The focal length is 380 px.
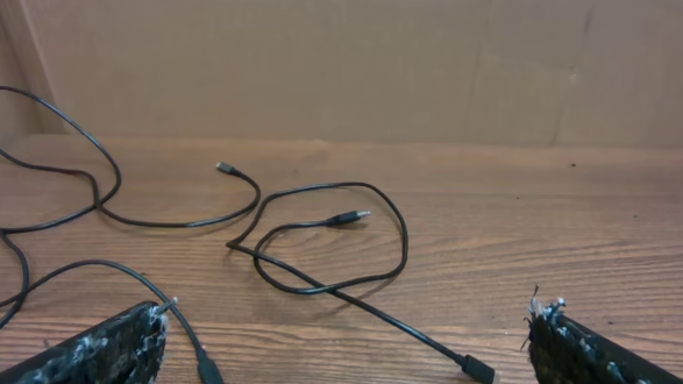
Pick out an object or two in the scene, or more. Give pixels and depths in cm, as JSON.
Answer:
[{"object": "brown cardboard wall", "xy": [353, 51], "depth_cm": 55.9}]

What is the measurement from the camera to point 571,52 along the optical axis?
540 mm

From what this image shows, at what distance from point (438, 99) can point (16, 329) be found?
0.554m

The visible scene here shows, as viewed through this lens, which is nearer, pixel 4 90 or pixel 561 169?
pixel 561 169

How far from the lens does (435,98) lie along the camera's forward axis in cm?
58.4

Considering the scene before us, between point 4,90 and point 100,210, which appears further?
point 4,90

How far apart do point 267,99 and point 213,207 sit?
0.226m

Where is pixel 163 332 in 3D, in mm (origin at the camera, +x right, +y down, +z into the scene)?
(-45, 36, 97)

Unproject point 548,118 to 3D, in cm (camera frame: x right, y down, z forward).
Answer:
(33.0, -11.8, 58.8)

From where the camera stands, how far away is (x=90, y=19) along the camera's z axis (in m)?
0.561

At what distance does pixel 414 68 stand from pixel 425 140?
0.388 feet

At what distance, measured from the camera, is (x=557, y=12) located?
0.516m

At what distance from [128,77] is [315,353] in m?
0.539

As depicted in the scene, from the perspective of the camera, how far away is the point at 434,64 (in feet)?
1.838

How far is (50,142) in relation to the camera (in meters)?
0.622

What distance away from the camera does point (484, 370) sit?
0.250m

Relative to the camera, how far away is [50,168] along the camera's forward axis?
537 millimetres

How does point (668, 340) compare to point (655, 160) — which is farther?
point (655, 160)
